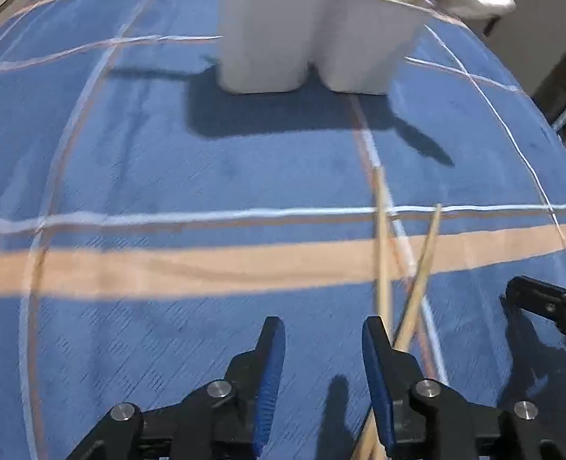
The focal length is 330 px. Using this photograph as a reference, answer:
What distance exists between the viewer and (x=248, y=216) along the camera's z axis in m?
0.18

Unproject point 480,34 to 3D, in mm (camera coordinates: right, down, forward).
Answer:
(1004, -1067, 1267)

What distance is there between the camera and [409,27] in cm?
19.0

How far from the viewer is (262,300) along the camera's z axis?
0.16 metres

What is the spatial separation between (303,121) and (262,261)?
11.4 centimetres

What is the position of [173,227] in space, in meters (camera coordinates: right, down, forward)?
(-0.060, -0.002, 0.171)

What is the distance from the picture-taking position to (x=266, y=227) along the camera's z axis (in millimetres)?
180

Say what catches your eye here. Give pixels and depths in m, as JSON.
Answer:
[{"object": "white two-compartment holder", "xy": [316, 42], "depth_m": 0.204}, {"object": "blue striped cloth", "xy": [168, 154], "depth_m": 0.195}]

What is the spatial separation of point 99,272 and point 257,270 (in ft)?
0.28

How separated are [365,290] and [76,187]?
0.603 feet

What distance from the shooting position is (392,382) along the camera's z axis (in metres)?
0.08

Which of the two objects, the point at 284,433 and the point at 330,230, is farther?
the point at 330,230

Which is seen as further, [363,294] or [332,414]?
[363,294]

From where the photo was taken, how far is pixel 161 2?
30.9 cm

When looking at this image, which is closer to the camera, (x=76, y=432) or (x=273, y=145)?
(x=76, y=432)

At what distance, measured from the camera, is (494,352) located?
0.16m

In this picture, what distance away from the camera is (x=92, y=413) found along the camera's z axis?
116 millimetres

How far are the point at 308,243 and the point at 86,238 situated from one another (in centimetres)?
12.6
